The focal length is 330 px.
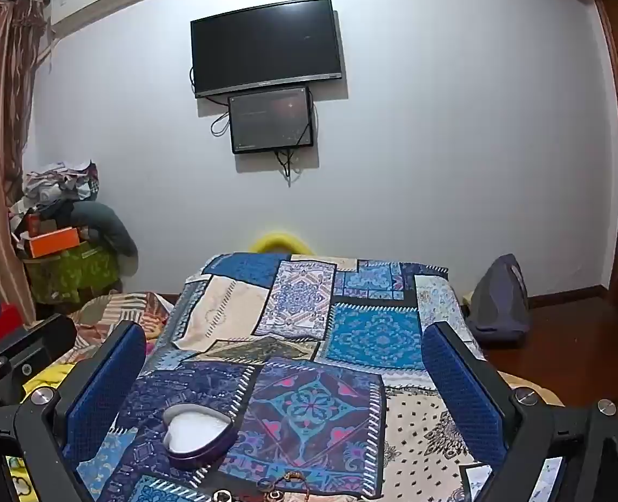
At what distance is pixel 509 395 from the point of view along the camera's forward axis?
75 mm

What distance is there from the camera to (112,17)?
4.607 ft

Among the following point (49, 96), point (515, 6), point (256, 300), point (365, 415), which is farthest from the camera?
point (49, 96)

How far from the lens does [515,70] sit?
4.299 feet

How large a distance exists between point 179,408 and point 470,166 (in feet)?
5.258

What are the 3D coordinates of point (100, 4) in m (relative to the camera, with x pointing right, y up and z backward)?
(-1.226, 1.482, -1.294)

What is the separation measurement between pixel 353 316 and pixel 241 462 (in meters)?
0.515

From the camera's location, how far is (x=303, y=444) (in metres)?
0.389

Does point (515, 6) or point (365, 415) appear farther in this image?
point (515, 6)

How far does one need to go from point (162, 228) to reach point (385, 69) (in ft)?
4.776

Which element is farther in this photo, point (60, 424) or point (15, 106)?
point (15, 106)

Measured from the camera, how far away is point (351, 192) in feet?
5.250

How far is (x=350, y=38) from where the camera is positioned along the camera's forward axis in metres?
1.374

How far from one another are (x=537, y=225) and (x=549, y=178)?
264 mm

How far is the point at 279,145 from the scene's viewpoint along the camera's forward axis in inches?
58.82

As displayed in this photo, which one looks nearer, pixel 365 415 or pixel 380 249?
pixel 365 415

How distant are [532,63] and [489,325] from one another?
1.382 metres

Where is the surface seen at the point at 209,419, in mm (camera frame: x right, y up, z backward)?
(-132, -236, -406)

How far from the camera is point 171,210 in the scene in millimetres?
1719

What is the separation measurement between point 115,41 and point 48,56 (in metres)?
0.666

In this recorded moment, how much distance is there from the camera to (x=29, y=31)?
50.23 inches

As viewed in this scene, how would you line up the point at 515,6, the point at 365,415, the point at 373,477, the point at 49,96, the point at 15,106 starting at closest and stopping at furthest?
the point at 373,477 < the point at 365,415 < the point at 515,6 < the point at 15,106 < the point at 49,96

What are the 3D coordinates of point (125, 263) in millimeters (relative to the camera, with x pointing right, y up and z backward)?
(-1127, -91, -1840)
